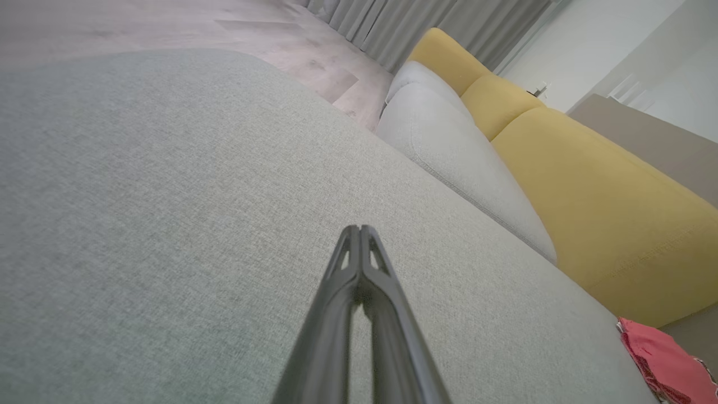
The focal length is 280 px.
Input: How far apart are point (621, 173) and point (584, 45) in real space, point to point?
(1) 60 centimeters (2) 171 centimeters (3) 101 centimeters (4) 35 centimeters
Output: 2
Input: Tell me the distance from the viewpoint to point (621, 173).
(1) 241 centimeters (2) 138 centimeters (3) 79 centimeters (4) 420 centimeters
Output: 3
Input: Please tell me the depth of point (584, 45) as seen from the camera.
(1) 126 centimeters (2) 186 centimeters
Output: 2
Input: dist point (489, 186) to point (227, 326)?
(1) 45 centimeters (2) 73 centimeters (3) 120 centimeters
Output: 2
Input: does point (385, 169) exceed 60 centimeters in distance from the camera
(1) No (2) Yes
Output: 1
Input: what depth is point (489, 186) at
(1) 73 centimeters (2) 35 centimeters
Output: 1
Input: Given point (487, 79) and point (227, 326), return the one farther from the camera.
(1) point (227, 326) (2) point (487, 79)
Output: 2
